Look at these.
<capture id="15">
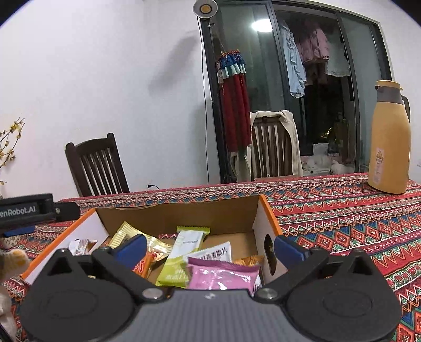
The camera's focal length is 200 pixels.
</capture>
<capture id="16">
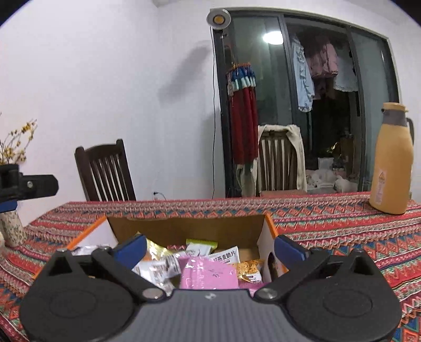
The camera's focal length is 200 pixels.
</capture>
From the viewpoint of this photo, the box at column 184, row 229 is 356 mm away.
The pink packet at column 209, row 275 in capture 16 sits 210 mm from the camera.
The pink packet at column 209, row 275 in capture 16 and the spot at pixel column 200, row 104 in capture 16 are 1781 mm apart.
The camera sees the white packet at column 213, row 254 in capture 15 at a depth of 233 mm.
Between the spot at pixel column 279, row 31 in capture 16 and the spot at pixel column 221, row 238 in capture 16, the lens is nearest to the spot at pixel column 221, row 238 in capture 16.
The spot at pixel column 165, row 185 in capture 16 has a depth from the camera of 1887 mm.
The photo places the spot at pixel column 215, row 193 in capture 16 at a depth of 1990 mm.
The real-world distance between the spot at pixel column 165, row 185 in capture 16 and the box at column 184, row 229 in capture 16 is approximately 1588 mm.
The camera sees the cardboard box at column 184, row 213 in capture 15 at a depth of 334 mm.
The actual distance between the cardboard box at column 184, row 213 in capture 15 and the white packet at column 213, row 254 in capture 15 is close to 120 mm.
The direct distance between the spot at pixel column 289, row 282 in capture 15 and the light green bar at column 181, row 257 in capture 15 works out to 219 mm.
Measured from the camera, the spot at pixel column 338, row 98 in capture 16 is 2803 mm away.
